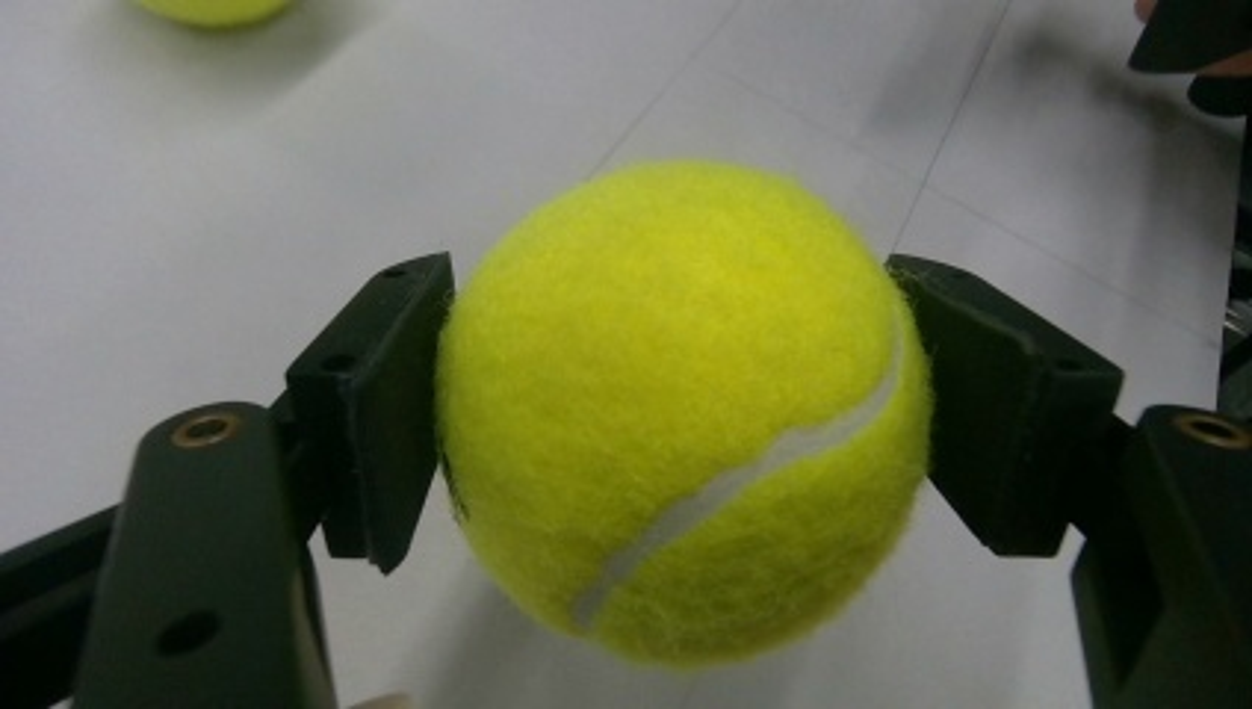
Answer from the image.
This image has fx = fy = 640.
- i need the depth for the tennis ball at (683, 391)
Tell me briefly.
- The distance from the camera to the tennis ball at (683, 391) is 56 mm.
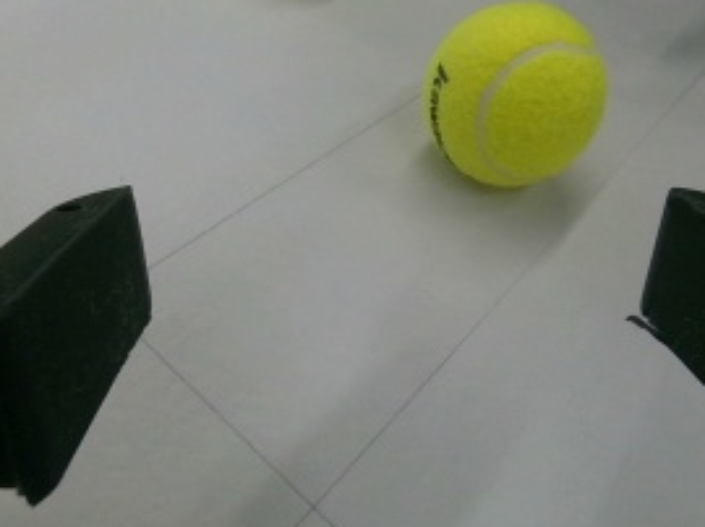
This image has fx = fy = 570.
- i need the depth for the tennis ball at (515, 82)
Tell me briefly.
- The distance from the camera to the tennis ball at (515, 82) is 184 mm.
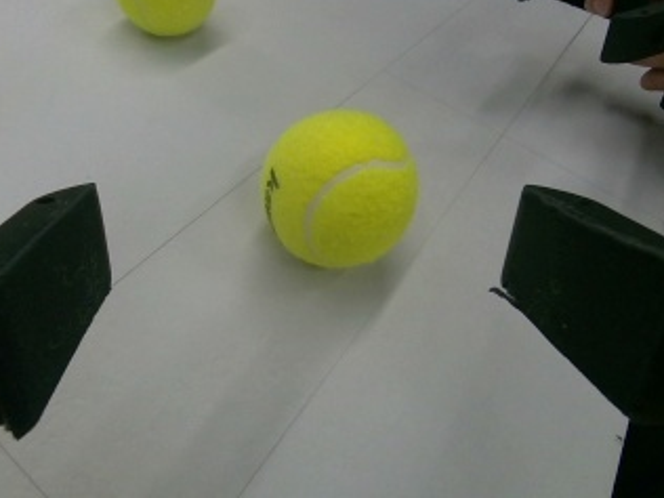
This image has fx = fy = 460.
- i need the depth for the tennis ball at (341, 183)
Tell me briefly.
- The distance from the camera to the tennis ball at (341, 183) is 166 mm.
